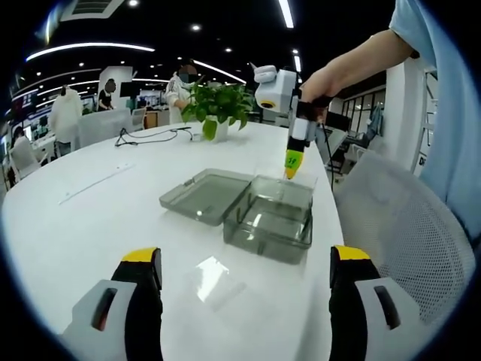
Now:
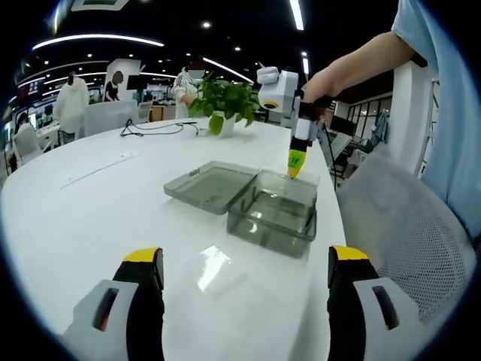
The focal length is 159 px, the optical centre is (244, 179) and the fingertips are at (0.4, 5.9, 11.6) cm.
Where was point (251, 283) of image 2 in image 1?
[250, 291]
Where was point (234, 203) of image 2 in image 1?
[230, 213]
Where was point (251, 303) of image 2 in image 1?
[249, 311]
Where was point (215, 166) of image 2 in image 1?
[210, 174]
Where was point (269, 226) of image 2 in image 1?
[265, 234]
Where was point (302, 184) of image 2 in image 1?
[298, 188]
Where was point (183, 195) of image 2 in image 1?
[178, 206]
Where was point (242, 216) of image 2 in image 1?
[238, 227]
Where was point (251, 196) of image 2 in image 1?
[246, 203]
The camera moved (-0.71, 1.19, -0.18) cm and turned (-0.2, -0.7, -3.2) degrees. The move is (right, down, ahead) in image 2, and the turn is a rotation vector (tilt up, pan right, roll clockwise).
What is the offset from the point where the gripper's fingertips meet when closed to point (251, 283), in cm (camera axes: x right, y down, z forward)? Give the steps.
In image 1: (250, 291)
Lens distortion: too large to triangulate
Depth by eye ~ 14.9 cm
Right of the camera ~ 0.8 cm
Down from the camera ~ 11.5 cm
Offset = (right, down, depth) - fingertips = (0.8, 11.5, 14.9) - (0.4, 5.9, 11.6) = (0.4, 5.6, 3.3) cm
Between the fingers? no
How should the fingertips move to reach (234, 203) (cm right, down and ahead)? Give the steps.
In image 1: (230, 213)
Lens distortion: small
With the camera's turn undone = (230, 213) rotated by (0.2, 0.7, 3.2) degrees = (230, 212)
Shift in y = 212 - 203 = 9 px, too small to triangulate
Depth by eye ~ 22.9 cm
Right of the camera = (x - centre x) * depth / focal length = (234 - 244) * 22.9 / 159 = -1.4 cm
Down from the camera = (y - centre y) * depth / focal length = (203 - 179) * 22.9 / 159 = 3.5 cm
Offset = (right, down, depth) - fingertips = (-1.4, 3.5, 22.9) - (0.4, 5.9, 11.6) = (-1.8, -2.4, 11.3) cm
Between the fingers? no
